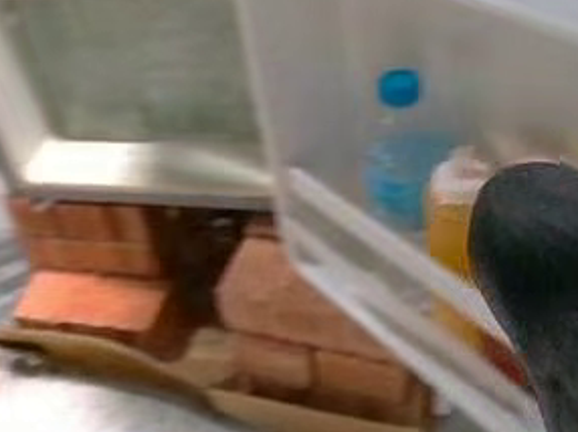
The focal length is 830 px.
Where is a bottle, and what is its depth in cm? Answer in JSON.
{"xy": [407, 148], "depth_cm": 58.1}
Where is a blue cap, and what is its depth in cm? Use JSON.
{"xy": [399, 83], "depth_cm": 56.5}
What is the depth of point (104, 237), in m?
1.065
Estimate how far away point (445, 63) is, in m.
0.546
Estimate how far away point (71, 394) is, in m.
1.049
